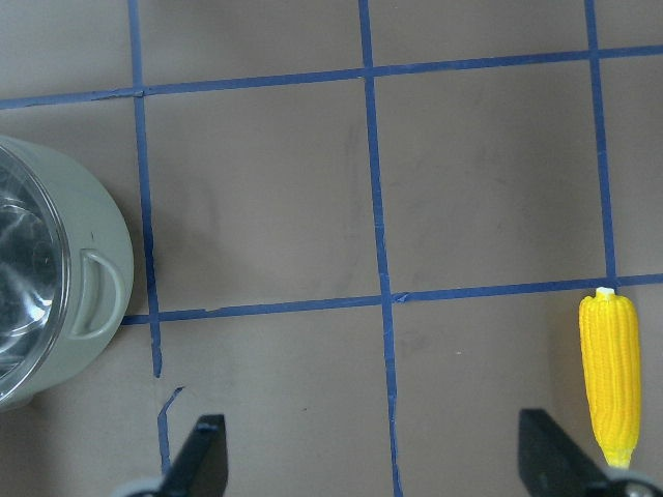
Question: Numbering the items starting from the image's left edge, which gets number 1, the lid or the yellow corn?
Answer: the lid

Question: After a horizontal mirror of the image, is the lid found to the left or right of the yellow corn?
Answer: right

Question: If a horizontal line swept up the image from its bottom edge, which would it touch first, the yellow corn or the lid?
Answer: the yellow corn

